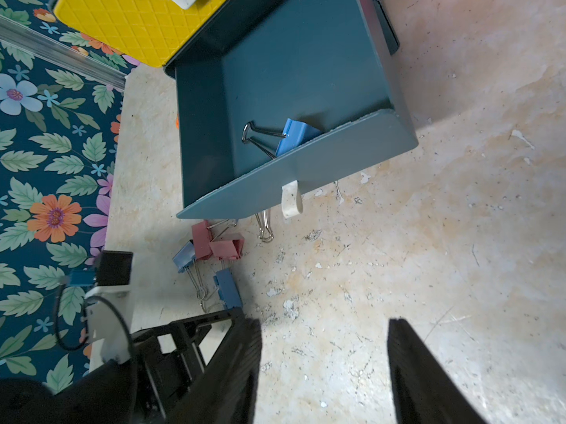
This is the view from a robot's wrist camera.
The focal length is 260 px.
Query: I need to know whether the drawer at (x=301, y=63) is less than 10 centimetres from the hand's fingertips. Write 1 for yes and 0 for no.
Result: 0
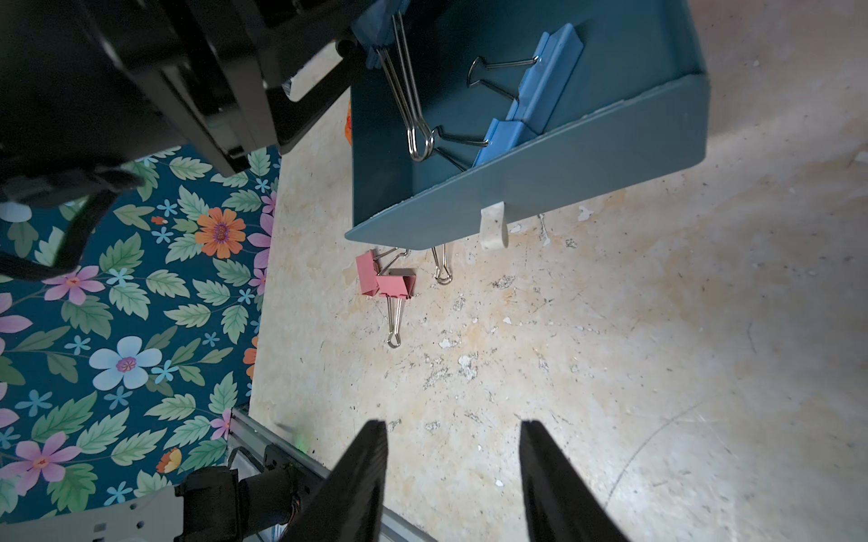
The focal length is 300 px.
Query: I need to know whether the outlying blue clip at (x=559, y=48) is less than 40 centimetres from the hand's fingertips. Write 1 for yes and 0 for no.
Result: 1
